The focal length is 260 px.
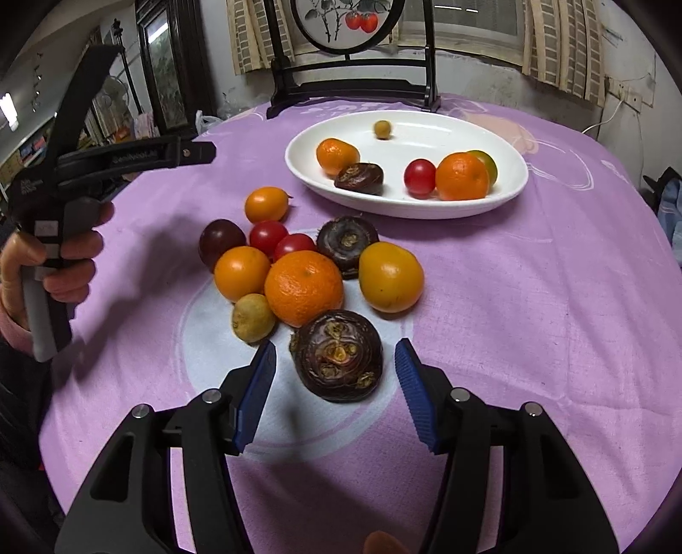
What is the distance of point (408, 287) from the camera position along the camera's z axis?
5.29 inches

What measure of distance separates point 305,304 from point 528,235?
19.1 centimetres

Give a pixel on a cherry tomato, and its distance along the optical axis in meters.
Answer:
(420,178), 0.195 meters

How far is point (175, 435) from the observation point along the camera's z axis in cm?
6.0

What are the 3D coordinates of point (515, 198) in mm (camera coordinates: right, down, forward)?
(179, -81, 213)

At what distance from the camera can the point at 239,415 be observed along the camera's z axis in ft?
0.226

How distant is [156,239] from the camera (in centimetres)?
24.3

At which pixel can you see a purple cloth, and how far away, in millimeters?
[533,298], 140 millimeters

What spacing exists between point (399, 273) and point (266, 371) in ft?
0.268

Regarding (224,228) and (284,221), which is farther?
(284,221)

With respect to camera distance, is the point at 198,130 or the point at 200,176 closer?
the point at 200,176

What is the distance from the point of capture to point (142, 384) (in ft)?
0.439

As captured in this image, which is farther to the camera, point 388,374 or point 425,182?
point 425,182

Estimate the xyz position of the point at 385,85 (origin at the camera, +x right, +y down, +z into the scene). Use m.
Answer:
(0.096, -0.386, 0.416)

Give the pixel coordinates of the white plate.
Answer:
[507, 188]

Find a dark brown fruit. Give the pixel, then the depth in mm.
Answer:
(339, 356), 115 mm

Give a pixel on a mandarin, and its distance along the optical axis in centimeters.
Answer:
(463,177), 17.1 centimeters

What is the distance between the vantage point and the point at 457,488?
40 millimetres

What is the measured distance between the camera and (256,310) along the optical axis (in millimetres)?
141

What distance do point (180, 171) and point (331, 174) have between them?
28.2 centimetres

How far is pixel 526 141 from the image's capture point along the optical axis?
0.287m

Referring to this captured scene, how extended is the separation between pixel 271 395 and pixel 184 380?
0.061m
